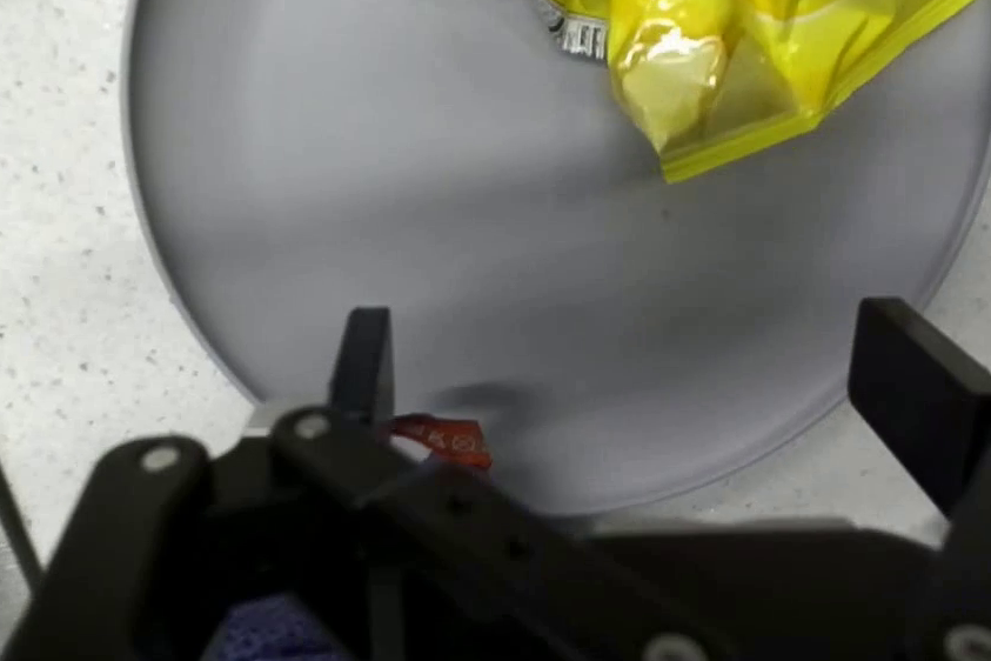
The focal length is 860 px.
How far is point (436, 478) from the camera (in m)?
0.095
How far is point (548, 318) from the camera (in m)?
0.289
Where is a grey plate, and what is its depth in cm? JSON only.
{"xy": [388, 160], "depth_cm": 26.7}
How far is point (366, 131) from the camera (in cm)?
26.4
